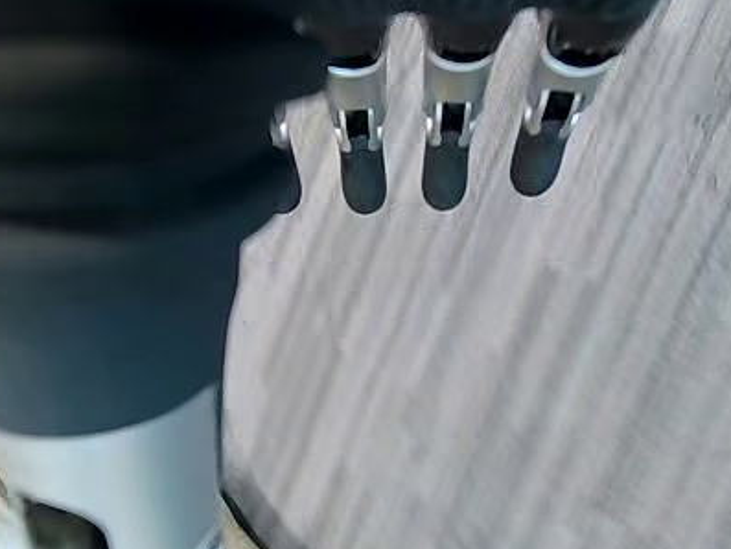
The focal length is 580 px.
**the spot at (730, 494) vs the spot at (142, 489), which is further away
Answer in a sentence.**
The spot at (730, 494) lies farther out.

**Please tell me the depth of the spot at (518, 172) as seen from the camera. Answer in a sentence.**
I'd say 7 in.

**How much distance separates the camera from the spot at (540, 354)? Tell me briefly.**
Approximately 29 in.

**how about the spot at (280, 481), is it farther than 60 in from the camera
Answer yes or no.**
No

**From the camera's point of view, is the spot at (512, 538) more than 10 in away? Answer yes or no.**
Yes

